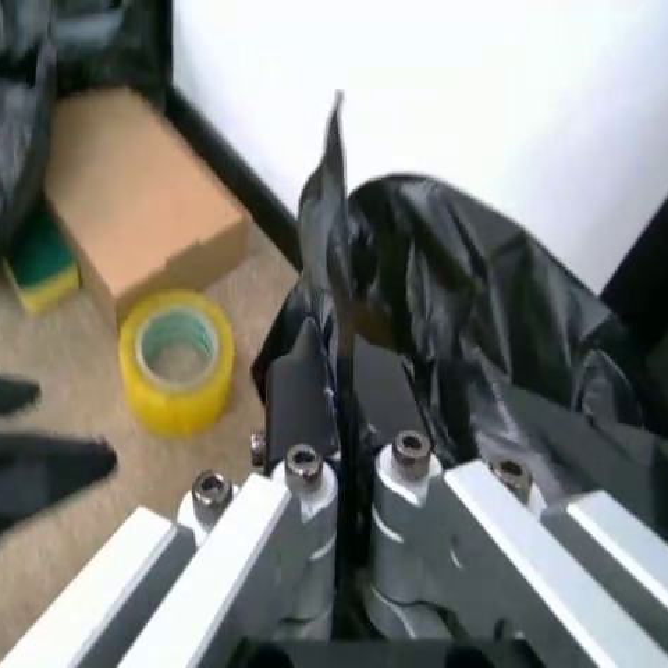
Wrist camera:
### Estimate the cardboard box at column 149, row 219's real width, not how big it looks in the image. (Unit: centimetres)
about 19.2 cm

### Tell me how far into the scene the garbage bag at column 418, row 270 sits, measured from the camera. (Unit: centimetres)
about 18.8 cm

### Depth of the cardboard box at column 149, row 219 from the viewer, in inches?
about 21.1 in

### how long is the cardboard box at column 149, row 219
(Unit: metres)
about 0.280 m

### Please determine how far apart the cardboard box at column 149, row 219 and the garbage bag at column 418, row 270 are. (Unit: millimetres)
about 415 mm

